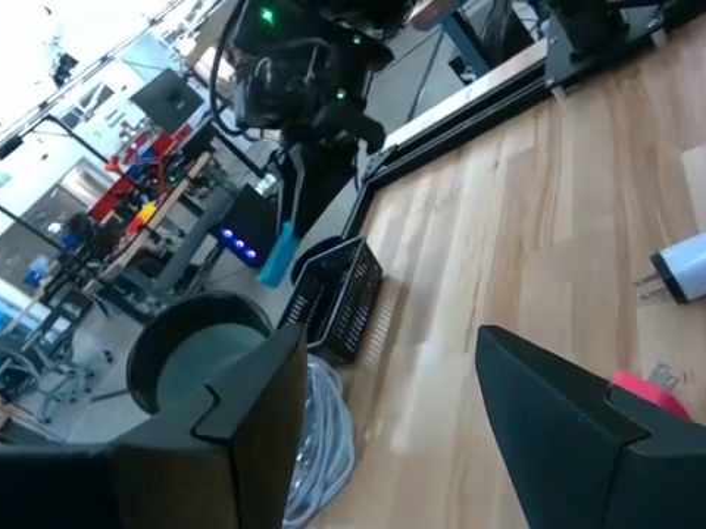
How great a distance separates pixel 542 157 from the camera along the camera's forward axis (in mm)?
519

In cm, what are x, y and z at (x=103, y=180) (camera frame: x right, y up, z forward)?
(-222.3, 75.4, 425.4)

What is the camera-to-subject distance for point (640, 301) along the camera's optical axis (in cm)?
32.5

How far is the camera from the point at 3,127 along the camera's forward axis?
166.28 inches

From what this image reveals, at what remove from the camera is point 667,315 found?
305 millimetres

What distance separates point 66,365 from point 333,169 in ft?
16.914

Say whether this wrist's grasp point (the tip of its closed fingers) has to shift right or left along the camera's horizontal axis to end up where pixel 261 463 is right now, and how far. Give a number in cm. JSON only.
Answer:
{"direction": "left", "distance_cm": 2.4}

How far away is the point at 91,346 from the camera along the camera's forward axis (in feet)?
15.523

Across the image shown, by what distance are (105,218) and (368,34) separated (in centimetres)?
375.0

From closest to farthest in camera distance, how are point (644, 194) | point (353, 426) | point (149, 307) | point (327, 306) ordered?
point (644, 194) < point (353, 426) < point (327, 306) < point (149, 307)

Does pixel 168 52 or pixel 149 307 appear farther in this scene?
pixel 168 52

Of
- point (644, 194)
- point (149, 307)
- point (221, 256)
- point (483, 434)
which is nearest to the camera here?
point (483, 434)

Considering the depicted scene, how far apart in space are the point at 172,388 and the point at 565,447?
37.2 centimetres

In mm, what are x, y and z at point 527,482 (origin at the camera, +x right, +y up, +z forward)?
(30, -38, 82)

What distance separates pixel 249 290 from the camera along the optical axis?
3514mm

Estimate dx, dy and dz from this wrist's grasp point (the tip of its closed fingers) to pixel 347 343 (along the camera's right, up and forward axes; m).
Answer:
(-0.016, -0.064, 0.401)

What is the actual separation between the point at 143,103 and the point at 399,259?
3942 millimetres

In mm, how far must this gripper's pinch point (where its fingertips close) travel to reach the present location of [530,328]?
300

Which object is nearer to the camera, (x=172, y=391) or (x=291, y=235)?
(x=172, y=391)

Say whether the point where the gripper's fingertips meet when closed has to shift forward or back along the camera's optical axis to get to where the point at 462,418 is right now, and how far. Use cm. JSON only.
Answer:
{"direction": "forward", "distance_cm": 26.0}

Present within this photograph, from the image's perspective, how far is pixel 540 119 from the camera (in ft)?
1.887

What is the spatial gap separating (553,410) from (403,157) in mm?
709

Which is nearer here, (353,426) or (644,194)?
(644,194)

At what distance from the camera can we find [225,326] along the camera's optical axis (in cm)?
41.5

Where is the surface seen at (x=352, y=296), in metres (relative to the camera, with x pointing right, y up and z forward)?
(-0.001, -0.035, 0.533)

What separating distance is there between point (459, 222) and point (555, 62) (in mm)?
238

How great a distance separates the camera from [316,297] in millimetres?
625
